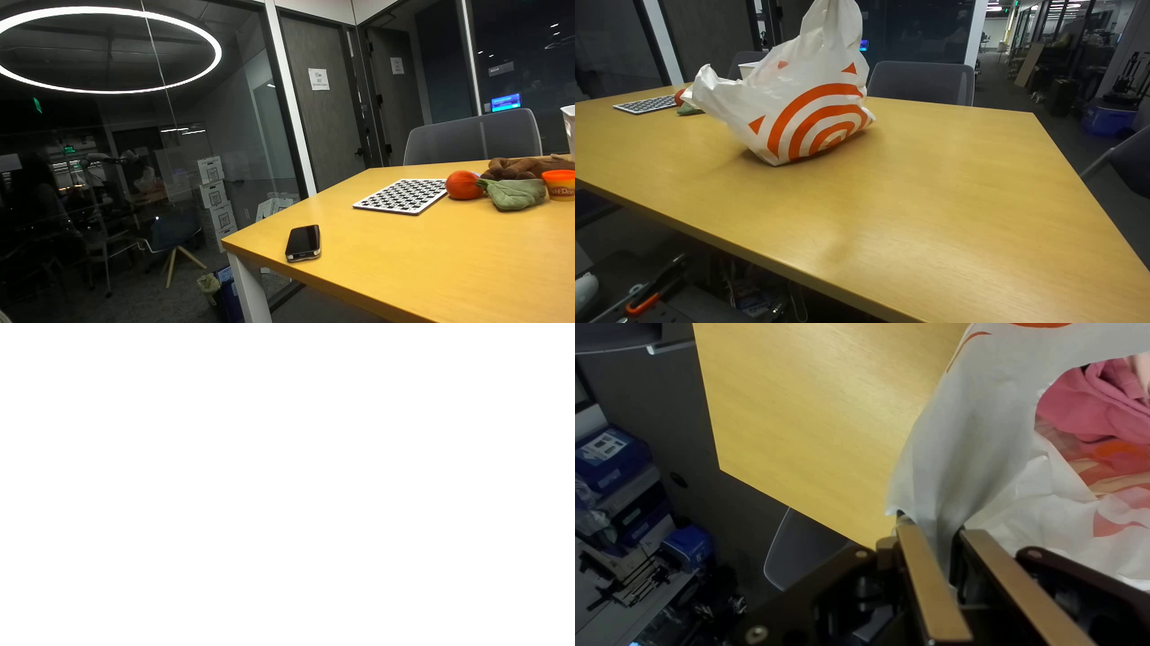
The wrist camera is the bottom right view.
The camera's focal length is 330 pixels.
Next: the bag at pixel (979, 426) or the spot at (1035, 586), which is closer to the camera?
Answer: The spot at (1035, 586) is closer.
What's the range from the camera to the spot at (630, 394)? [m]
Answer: I'd say 2.55m.
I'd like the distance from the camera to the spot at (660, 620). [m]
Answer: 4.30m or so.
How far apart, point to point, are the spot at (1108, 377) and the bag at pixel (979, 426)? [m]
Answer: 0.24m or so.
